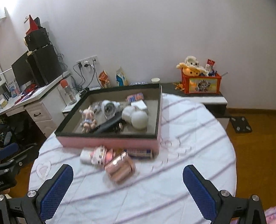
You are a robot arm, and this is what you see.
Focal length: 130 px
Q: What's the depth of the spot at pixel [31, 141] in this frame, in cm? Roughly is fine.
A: 148 cm.
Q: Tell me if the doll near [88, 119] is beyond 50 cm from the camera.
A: No.
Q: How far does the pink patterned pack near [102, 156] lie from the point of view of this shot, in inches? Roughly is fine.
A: 11 in.
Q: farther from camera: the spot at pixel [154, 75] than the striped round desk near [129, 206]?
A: Yes.
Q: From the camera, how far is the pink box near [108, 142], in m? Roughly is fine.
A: 0.28 m.
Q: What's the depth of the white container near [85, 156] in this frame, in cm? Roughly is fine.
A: 28 cm.
